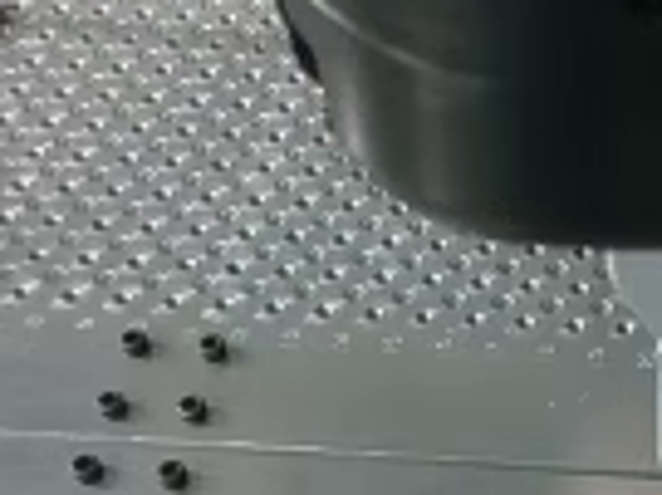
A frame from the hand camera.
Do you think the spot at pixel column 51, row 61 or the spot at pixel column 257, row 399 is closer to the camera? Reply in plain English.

Pretty sure it's the spot at pixel column 257, row 399.

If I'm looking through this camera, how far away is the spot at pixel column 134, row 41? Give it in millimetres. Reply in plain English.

The spot at pixel column 134, row 41 sits about 738 mm away.

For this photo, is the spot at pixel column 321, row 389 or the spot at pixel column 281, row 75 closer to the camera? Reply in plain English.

The spot at pixel column 321, row 389.

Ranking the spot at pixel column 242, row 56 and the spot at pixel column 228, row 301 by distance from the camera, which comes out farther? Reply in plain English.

The spot at pixel column 242, row 56 is deeper.

